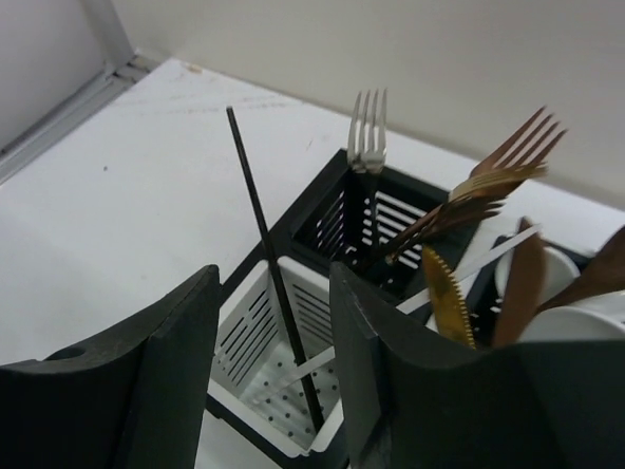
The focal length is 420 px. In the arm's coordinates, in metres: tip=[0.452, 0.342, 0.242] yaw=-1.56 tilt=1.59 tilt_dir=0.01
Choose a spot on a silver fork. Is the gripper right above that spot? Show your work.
Silver fork: at (365, 154)
Where the gripper would land: (305, 421)
Gap right in the picture: about 0.052 m
Gap up in the picture: about 0.131 m
Picture right, in the arm's axes = (cos(yaw), sin(yaw)) = (cos(-1.56), sin(-1.56)) = (0.011, -1.000)
Picture up, in the arm's axes = (-sin(yaw), cos(yaw)) = (1.000, 0.011)
Move = gap right * picture right + gap up * picture up = 0.052 * (0.011, -1.000) + 0.131 * (1.000, 0.011) = (0.132, -0.051) m
Target = tip + move = (0.452, 0.342) + (0.132, -0.051) = (0.584, 0.291) m
Distance to move = sqrt(0.132^2 + (-0.051)^2) = 0.142 m
Lined up (within 0.02 m)? 0.142 >= 0.02, so no
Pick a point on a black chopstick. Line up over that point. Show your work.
Black chopstick: at (290, 325)
Where the gripper would land: (305, 421)
Gap right in the picture: about -0.003 m
Gap up in the picture: about 0.033 m
Picture right, in the arm's axes = (cos(yaw), sin(yaw)) = (cos(-1.56), sin(-1.56)) = (0.011, -1.000)
Picture up, in the arm's axes = (-sin(yaw), cos(yaw)) = (1.000, 0.011)
Move = gap right * picture right + gap up * picture up = -0.003 * (0.011, -1.000) + 0.033 * (1.000, 0.011) = (0.033, 0.003) m
Target = tip + move = (0.452, 0.342) + (0.033, 0.003) = (0.485, 0.345) m
Distance to move = sqrt(0.033^2 + 0.003^2) = 0.033 m
Already lined up (within 0.02 m)? 0.033 >= 0.02, so no
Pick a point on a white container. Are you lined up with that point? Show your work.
White container: at (252, 352)
Where the gripper would land: (305, 421)
Gap right in the picture: about -0.034 m
Gap up in the picture: about 0.036 m
Picture right, in the arm's axes = (cos(yaw), sin(yaw)) = (cos(-1.56), sin(-1.56)) = (0.011, -1.000)
Picture up, in the arm's axes = (-sin(yaw), cos(yaw)) = (1.000, 0.011)
Move = gap right * picture right + gap up * picture up = -0.034 * (0.011, -1.000) + 0.036 * (1.000, 0.011) = (0.036, 0.034) m
Target = tip + move = (0.452, 0.342) + (0.036, 0.034) = (0.488, 0.376) m
Distance to move = sqrt(0.036^2 + 0.034^2) = 0.050 m
Lined up (within 0.02 m)? 0.050 >= 0.02, so no
